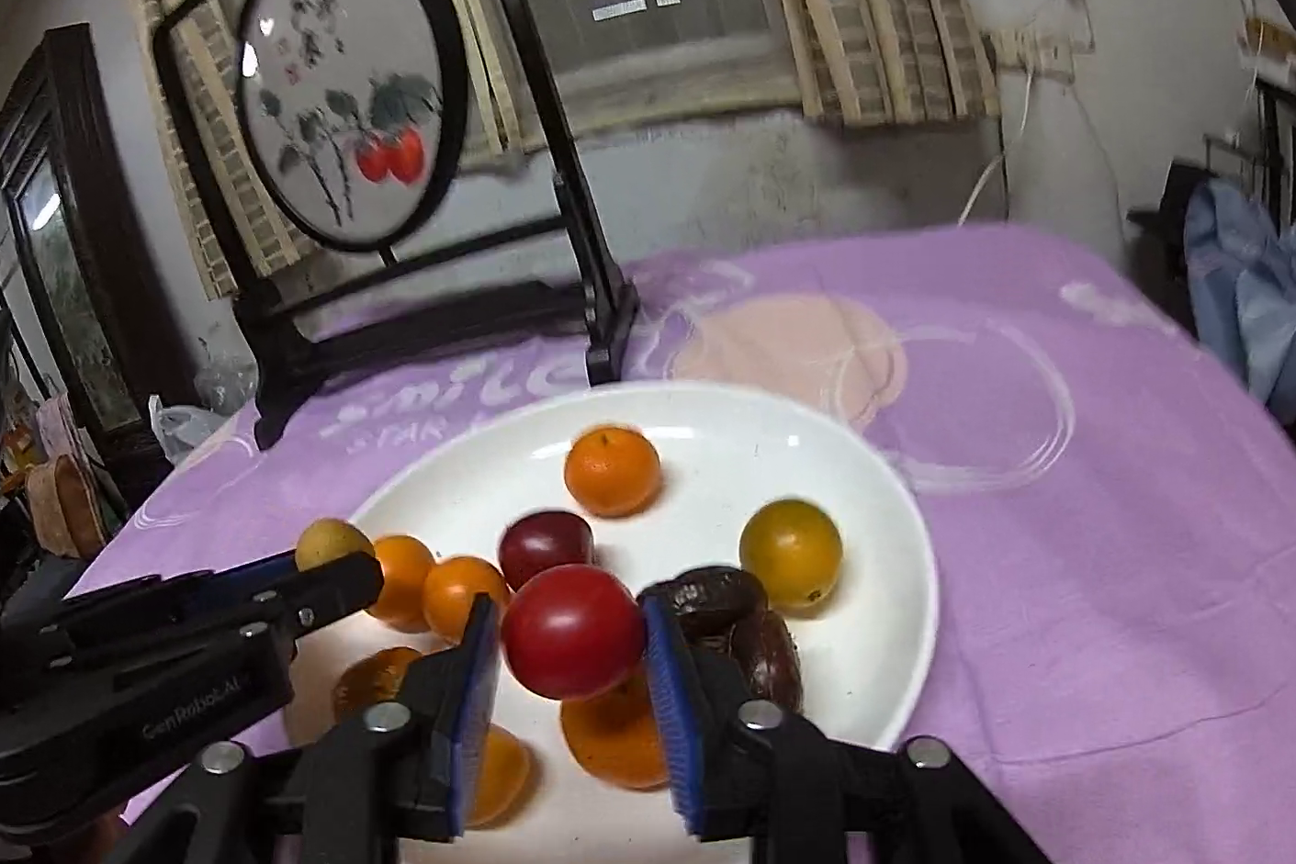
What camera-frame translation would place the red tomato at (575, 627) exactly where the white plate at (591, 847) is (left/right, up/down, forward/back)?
5 mm to the right, 81 mm down and 30 mm forward

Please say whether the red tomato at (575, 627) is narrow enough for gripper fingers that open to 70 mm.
Yes

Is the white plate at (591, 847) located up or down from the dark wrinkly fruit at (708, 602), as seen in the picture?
Down

